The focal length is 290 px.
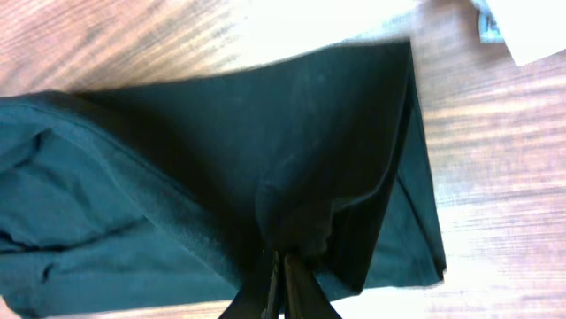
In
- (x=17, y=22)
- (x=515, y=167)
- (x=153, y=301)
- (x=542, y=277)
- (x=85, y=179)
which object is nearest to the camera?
(x=515, y=167)

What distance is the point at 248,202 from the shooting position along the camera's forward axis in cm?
24.8

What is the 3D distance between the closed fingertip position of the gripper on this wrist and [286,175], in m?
0.138

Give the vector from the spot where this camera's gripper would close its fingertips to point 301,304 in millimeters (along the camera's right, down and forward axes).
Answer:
(4, -5, -36)

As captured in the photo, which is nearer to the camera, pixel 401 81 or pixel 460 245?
pixel 401 81

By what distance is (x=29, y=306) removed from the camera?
43.0 centimetres

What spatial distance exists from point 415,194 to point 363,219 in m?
0.044

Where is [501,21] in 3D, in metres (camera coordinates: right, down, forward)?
(0.097, -0.060, 0.125)

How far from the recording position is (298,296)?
62mm

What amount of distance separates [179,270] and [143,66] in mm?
216

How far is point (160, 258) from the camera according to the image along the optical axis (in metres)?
0.315

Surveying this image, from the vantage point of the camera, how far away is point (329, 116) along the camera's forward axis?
0.673 ft

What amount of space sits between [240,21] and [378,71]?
101 mm

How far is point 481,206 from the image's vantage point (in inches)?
8.06

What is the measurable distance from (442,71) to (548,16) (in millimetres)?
61

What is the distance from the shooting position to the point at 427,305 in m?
0.252

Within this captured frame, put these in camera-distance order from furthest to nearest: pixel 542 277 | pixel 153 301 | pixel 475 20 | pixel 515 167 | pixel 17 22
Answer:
pixel 153 301
pixel 17 22
pixel 542 277
pixel 515 167
pixel 475 20

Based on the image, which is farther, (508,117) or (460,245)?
(460,245)

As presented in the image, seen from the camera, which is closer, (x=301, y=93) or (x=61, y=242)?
(x=301, y=93)

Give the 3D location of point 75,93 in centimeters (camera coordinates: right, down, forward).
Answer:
(-19.1, -6.0, 26.5)

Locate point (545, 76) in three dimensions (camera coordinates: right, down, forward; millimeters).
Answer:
(153, -47, 164)

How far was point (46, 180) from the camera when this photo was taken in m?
0.313

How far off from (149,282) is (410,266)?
288 mm

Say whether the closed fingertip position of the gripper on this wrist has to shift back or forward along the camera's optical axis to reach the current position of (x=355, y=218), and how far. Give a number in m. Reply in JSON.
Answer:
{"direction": "forward", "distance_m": 0.108}

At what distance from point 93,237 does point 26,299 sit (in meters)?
0.220

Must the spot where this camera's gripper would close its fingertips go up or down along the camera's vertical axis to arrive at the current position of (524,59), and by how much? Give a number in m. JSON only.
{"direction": "up", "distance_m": 0.080}

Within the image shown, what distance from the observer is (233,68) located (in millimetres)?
214
